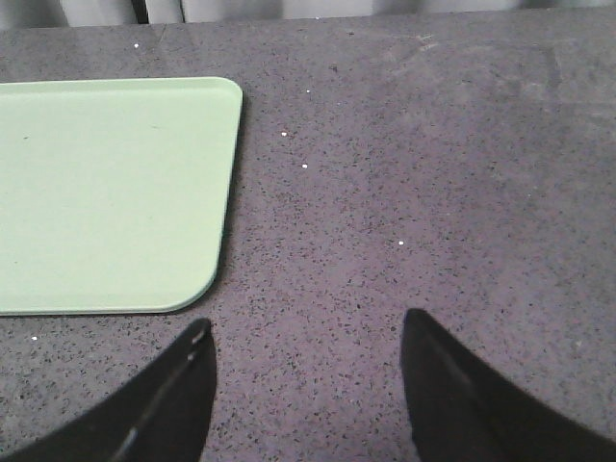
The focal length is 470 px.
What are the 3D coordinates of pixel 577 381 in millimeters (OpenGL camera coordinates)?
(161, -95, -282)

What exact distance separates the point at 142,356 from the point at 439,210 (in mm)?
239

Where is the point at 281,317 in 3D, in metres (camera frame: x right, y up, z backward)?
(-0.016, -0.065, -0.318)

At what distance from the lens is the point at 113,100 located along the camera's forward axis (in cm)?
47.9

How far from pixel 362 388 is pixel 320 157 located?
20.6 centimetres

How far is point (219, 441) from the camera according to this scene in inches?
10.66

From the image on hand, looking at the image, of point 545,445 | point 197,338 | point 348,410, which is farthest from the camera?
point 348,410

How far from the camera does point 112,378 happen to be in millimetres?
297

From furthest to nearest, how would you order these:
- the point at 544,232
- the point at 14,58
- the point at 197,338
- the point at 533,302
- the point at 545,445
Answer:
the point at 14,58
the point at 544,232
the point at 533,302
the point at 197,338
the point at 545,445

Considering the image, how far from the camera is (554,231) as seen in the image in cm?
35.3

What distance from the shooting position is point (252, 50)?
0.539m

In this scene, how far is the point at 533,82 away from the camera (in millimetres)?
472

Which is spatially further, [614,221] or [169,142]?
[169,142]

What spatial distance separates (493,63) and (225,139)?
291mm

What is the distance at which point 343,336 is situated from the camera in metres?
0.308

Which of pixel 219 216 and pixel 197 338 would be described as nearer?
pixel 197 338

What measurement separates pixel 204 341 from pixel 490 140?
38.4 centimetres

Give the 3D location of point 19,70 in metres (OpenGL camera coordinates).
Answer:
(-0.316, 0.165, -0.529)

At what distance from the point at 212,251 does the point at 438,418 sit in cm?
27.7

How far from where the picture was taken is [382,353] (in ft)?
0.980

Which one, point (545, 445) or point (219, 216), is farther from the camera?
point (219, 216)

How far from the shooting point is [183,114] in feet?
1.512

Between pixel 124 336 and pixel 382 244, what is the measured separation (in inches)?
7.49
